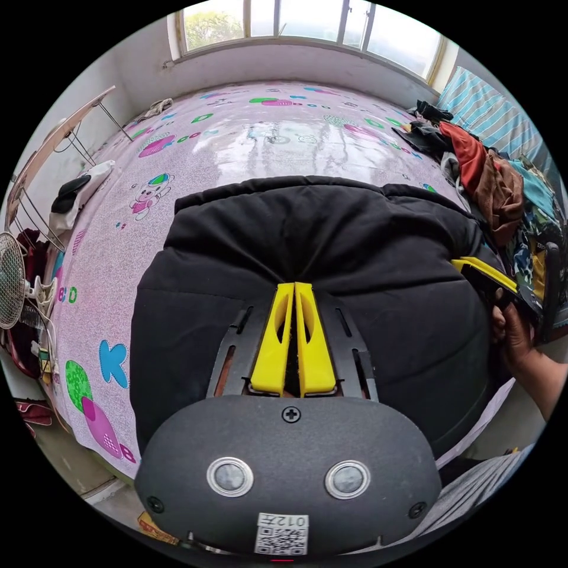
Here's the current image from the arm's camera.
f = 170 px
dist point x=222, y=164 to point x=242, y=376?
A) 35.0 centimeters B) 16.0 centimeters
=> A)
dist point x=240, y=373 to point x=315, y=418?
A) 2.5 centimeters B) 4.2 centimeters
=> B)
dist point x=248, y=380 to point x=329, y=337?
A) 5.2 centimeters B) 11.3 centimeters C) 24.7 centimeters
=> A)
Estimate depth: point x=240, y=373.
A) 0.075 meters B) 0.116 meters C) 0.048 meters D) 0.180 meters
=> A)
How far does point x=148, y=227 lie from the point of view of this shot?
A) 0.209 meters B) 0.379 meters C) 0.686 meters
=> A)
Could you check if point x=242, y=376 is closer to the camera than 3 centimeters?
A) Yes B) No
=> B)
